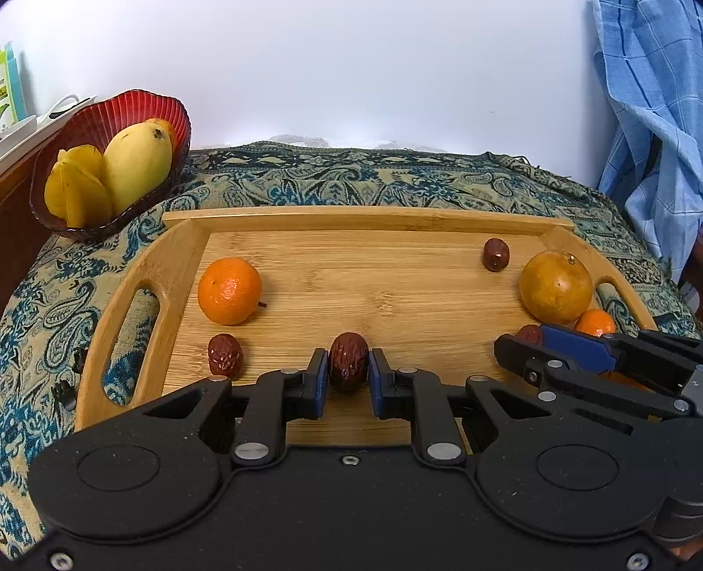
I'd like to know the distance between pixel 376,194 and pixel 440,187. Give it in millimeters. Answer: ~96 mm.
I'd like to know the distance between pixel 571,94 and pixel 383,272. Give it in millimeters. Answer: ~568 mm.
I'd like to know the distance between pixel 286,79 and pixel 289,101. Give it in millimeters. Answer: ~38 mm.
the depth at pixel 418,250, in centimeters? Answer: ~25.0 cm.
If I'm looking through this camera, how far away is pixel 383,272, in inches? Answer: ~9.1 in.
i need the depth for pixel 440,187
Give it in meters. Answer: ~0.358 m.
